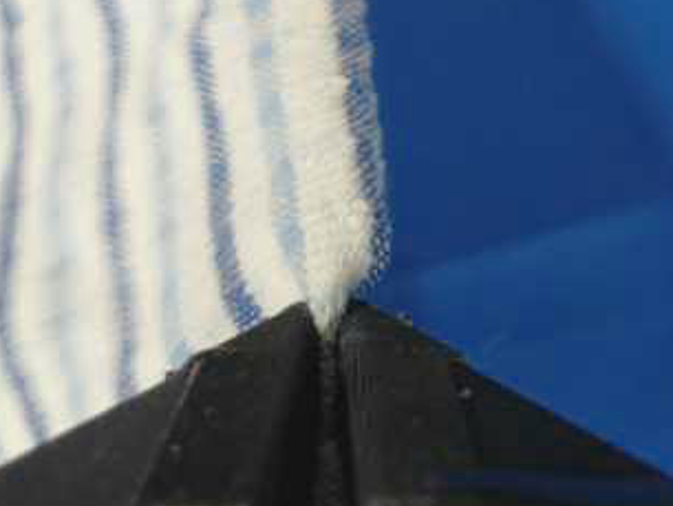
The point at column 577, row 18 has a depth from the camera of 28 centimetres.
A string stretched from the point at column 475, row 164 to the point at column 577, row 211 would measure 2 centimetres.
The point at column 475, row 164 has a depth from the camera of 28 centimetres.
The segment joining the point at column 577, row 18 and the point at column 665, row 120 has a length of 3 centimetres.
